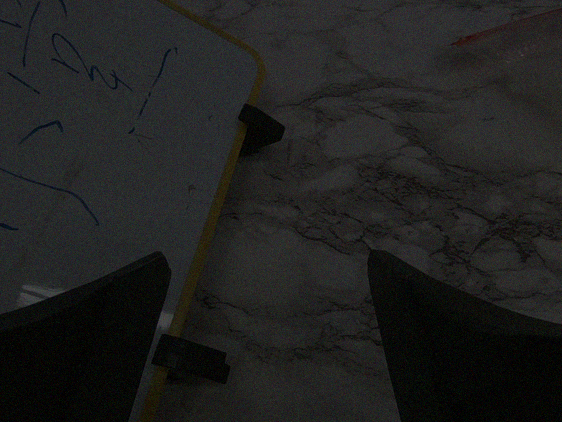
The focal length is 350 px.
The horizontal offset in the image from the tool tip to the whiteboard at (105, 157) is 8.6 centimetres left.
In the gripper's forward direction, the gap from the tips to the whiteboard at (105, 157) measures 5.8 centimetres.
